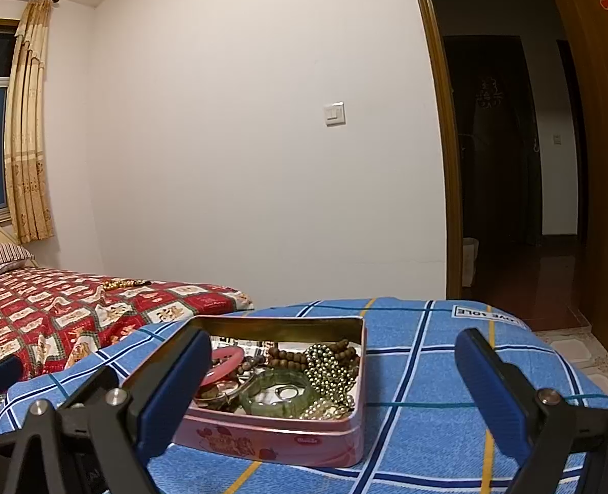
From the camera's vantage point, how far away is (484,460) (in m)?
0.143

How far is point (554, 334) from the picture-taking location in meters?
1.117

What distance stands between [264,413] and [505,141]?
293.5 centimetres

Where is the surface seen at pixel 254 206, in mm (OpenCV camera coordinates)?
(-242, -194, 1494)

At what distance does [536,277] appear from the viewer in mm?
1873

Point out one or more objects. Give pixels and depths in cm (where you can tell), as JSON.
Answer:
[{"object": "red patterned cover", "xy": [33, 309]}, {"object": "pink bangle", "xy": [227, 353]}, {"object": "blue checked cloth", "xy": [415, 457], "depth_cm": 16.7}, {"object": "dark doorway", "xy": [502, 150], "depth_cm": 228.9}, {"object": "green bangle", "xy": [278, 393]}, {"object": "pink open tin", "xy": [288, 436], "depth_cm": 17.5}]

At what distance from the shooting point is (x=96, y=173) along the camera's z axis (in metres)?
1.888

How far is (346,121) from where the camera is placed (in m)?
1.248

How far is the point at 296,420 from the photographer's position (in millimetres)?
172

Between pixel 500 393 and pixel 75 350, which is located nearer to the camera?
pixel 500 393

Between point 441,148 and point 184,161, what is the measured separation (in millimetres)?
1288

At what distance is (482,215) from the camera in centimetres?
250.4

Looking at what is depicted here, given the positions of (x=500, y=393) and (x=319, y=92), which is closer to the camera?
(x=500, y=393)

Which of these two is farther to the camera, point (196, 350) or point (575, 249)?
point (575, 249)

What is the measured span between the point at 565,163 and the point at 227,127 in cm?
286.5

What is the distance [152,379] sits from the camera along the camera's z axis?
2.92 inches

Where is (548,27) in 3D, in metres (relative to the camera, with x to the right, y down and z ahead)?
(2.312, -2.155, 1.735)

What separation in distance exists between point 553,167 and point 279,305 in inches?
105.56
